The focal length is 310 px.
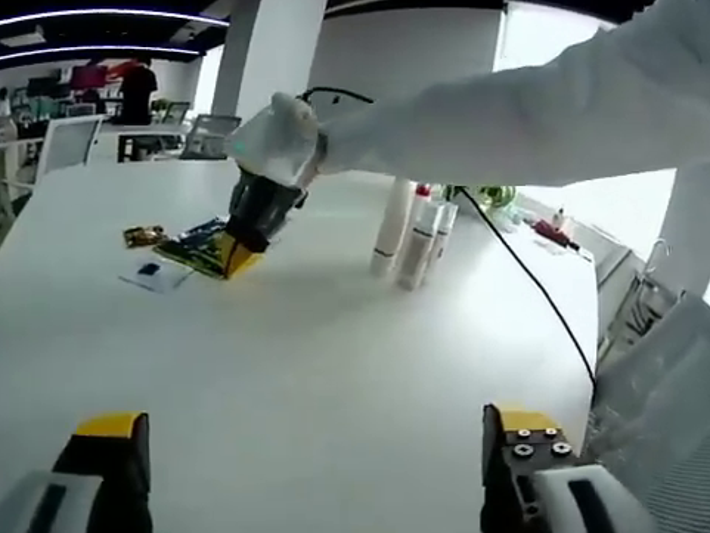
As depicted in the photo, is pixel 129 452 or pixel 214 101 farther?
pixel 214 101

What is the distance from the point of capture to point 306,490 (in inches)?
5.85

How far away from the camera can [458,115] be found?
230mm

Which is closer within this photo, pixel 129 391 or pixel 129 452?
pixel 129 452

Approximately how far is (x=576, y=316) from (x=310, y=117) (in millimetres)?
598

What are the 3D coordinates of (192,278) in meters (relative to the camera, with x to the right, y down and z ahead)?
(-0.179, 0.013, 0.314)

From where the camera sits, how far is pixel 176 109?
291.1 cm

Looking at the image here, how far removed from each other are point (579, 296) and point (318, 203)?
0.697 metres

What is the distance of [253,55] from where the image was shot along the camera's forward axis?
2236 mm

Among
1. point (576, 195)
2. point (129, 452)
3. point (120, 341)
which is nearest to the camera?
point (129, 452)

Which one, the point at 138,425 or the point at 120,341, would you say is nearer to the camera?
the point at 138,425

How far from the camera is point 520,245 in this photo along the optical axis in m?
0.930

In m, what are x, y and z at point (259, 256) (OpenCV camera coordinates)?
(-0.103, -0.011, 0.327)

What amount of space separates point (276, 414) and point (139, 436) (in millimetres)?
134

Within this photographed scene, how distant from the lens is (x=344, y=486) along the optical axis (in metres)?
0.158

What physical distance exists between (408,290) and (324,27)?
172.29 inches

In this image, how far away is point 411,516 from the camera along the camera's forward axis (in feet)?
0.475

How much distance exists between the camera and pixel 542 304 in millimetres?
512

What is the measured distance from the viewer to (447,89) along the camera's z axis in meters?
0.233

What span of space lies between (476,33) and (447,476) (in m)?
3.259

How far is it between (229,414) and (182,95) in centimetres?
657.1

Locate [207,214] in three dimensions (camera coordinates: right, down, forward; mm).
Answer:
(-253, -91, 492)

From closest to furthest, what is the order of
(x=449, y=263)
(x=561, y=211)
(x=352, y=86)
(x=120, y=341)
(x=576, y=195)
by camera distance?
(x=120, y=341) < (x=449, y=263) < (x=561, y=211) < (x=576, y=195) < (x=352, y=86)
